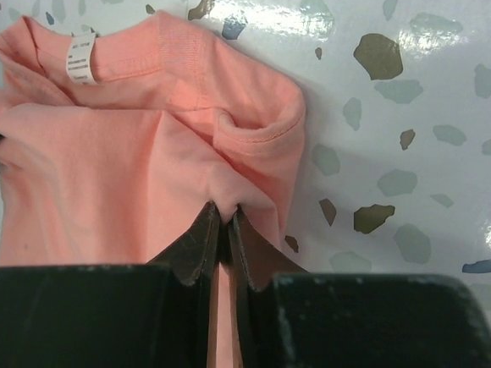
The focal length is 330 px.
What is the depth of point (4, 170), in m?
0.247
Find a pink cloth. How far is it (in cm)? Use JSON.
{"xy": [112, 165], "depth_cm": 17.9}
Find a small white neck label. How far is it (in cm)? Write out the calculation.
Pixel: (78, 58)
Edge pixels: (81, 35), (81, 84)
Apparent size = 84 - 35 = 49 px
Real size ≈ 3.2 cm
Depth = focal length * real size / apparent size = 330 * 3.2 / 49 = 21.6 cm
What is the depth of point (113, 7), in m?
0.205
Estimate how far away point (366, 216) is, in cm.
15.3
